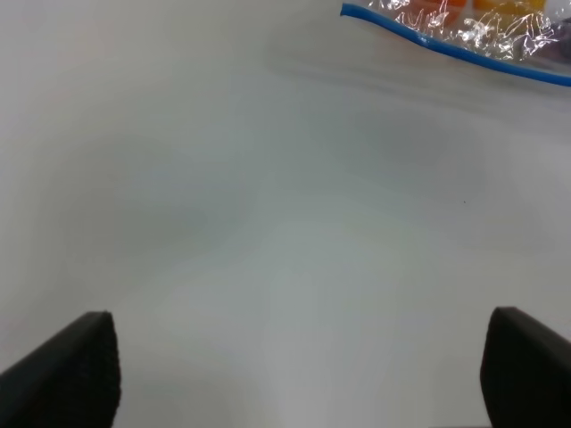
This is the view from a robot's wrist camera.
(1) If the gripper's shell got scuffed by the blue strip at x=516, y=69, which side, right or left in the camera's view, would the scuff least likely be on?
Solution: Left
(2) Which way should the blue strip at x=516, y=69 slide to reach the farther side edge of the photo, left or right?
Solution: Left
